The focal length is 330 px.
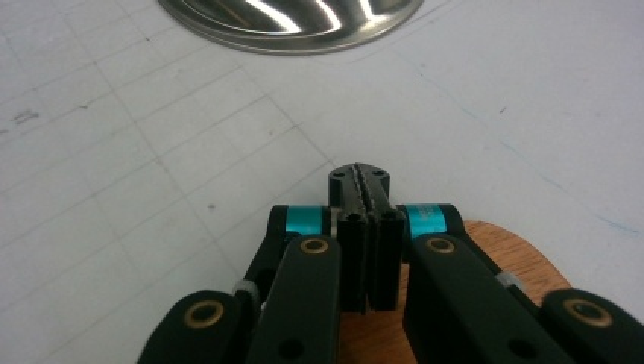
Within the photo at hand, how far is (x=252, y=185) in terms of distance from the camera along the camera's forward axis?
0.372ft

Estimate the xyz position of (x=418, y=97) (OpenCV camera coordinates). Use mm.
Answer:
(39, -34, 133)

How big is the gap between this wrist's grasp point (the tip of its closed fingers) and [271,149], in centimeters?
3.5

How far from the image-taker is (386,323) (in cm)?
8.0

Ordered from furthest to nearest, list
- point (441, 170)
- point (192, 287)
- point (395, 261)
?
point (441, 170) > point (192, 287) > point (395, 261)

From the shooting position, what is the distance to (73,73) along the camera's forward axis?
133 millimetres

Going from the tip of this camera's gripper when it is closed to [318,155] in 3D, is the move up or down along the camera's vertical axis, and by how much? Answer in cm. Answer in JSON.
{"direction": "up", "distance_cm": 1.8}

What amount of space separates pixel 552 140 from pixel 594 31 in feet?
0.246

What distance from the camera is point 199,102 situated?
12.8 centimetres

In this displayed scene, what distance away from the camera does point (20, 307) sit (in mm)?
94

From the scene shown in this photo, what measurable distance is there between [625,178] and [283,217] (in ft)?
0.415

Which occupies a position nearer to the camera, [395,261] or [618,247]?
[395,261]

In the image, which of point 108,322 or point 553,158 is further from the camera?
point 553,158

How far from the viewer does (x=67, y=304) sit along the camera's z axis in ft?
0.311

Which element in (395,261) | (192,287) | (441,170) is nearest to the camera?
(395,261)

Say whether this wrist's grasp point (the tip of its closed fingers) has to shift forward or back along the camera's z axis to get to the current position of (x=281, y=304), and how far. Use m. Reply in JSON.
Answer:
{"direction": "back", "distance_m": 0.061}

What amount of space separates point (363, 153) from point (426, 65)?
0.054 meters

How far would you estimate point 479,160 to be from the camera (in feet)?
0.397

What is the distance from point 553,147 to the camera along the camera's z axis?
0.409ft

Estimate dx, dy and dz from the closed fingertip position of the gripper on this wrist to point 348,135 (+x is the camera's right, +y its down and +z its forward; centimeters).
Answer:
(0.1, -2.6, 1.1)

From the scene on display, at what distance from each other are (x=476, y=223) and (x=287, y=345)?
0.080 metres

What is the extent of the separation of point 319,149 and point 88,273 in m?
0.083

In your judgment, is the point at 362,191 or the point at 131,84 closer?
the point at 362,191

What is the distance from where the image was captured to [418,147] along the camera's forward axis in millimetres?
122

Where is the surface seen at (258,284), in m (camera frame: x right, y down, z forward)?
(-0.013, 0.022, 0.071)

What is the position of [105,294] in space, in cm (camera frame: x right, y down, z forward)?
(-6.3, 3.3, 9.6)
